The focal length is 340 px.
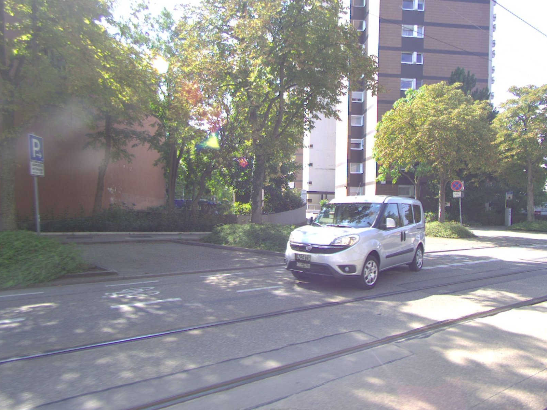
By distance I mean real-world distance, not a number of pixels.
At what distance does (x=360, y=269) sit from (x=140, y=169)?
1200 inches

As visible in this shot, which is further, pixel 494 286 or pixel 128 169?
pixel 128 169

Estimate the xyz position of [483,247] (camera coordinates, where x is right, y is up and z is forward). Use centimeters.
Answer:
(845, -164, 1342)

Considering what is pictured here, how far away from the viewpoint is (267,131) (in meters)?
13.3

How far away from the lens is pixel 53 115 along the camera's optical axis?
465 inches

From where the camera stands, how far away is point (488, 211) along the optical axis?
30.5m

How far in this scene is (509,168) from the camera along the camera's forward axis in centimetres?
2832

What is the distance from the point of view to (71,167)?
20.0m

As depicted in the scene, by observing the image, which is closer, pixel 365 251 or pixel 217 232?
pixel 365 251

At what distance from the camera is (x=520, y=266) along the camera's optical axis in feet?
28.8

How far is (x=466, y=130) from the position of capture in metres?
17.4

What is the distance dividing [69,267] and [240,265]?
12.4 feet

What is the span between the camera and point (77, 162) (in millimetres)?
20579

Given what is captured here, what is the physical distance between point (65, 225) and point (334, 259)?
13086mm

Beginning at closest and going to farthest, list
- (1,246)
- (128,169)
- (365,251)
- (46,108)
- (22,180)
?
(365,251) < (1,246) < (46,108) < (22,180) < (128,169)

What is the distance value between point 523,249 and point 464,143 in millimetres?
9765

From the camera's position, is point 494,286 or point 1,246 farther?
point 1,246

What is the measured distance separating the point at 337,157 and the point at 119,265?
38.1m

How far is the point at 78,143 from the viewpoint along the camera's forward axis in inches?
815

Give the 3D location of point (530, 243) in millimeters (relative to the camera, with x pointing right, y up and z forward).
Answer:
(11465, -1666, 14881)

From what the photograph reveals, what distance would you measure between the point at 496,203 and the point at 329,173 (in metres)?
22.4

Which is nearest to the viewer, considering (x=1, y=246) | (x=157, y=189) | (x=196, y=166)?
(x=1, y=246)

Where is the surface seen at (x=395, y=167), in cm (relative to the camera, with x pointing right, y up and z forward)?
(1127, 328, 3100)
